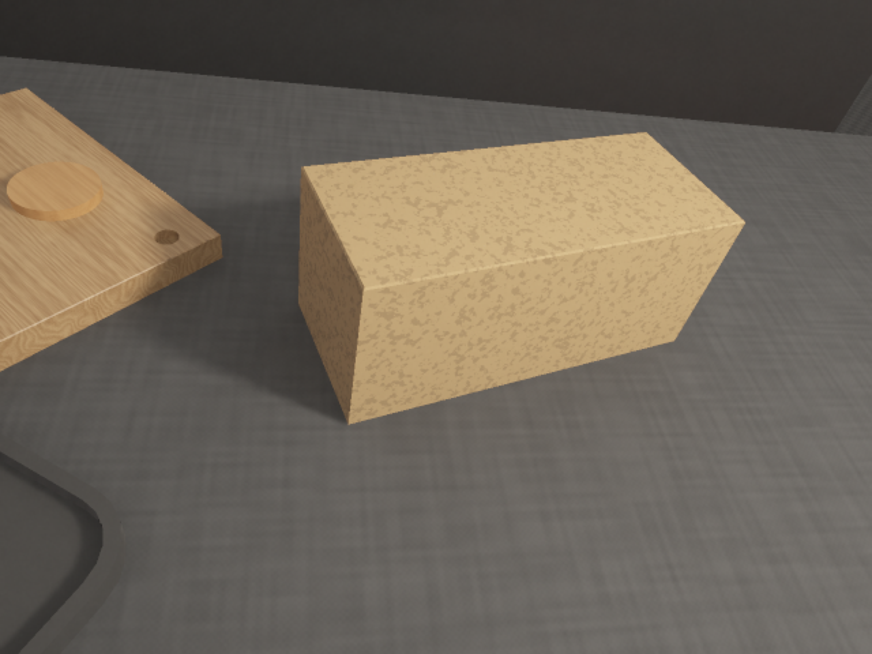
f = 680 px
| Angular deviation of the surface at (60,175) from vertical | 90° |
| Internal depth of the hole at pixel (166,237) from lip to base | 6 mm |
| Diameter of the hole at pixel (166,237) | 12 mm |
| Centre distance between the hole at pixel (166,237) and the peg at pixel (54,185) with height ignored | 65 mm |
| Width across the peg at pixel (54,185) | 43 mm |
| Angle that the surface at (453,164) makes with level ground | 0° |
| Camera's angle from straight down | 45° |
